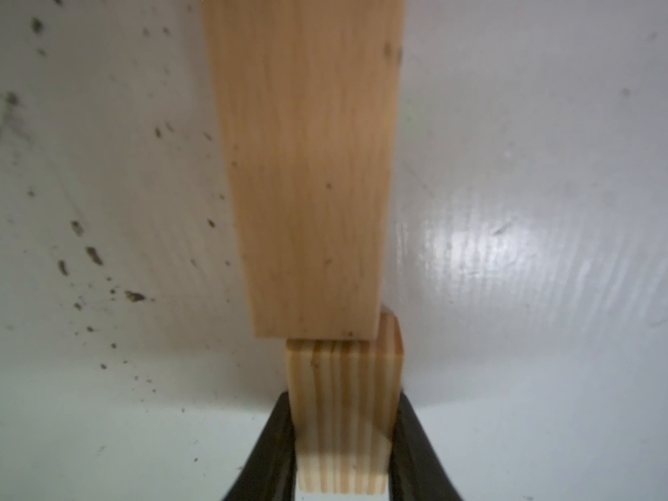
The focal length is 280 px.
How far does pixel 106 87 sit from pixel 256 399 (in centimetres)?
8.9

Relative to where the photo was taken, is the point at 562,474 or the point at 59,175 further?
the point at 562,474

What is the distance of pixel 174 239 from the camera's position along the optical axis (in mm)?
71

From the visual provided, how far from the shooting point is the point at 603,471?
106mm

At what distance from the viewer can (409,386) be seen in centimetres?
9.1

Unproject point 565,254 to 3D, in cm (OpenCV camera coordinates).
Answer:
(5.8, 0.1, 6.8)

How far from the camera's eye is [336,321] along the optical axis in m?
0.06

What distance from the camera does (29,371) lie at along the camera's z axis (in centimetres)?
9.5

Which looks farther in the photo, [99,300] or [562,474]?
[562,474]

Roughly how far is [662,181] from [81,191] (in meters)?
0.13

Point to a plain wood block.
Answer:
(308, 173)

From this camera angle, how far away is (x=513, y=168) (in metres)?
0.06

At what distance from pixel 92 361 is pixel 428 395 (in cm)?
10.9

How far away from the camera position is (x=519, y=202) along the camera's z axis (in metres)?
0.06

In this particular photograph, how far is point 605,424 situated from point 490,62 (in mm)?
119

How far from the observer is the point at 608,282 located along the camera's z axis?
7.0 cm

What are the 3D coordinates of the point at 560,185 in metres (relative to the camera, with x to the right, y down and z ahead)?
(0.051, -0.013, 0.061)
